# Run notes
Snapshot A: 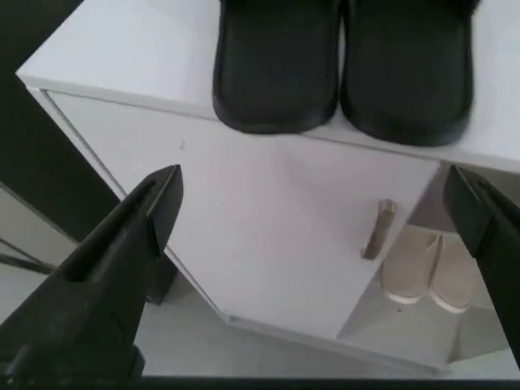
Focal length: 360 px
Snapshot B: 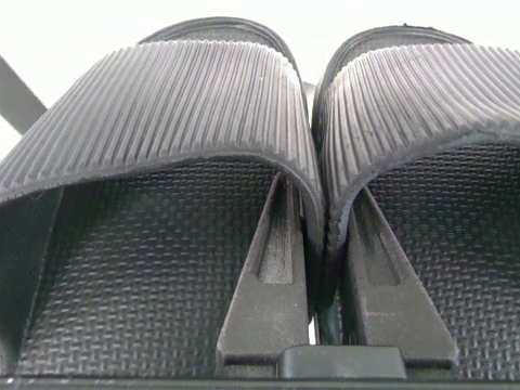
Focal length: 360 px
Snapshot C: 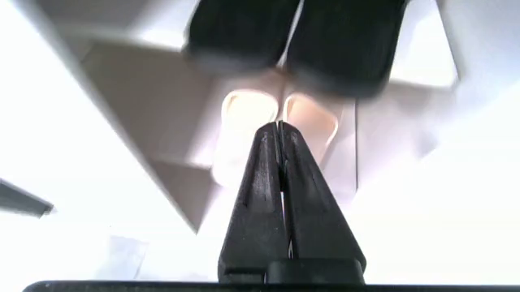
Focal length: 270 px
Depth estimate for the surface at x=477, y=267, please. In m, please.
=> 0.648 m
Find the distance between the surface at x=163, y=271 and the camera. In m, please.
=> 0.657 m
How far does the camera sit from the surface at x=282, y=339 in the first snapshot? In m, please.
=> 0.885 m
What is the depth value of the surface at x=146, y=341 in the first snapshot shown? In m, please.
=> 0.937 m
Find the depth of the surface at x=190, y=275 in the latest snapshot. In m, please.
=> 0.652 m
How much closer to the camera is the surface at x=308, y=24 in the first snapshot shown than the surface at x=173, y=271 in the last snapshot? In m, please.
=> 0.395 m
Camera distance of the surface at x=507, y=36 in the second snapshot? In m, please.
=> 0.380 m
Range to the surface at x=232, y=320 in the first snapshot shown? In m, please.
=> 0.931 m
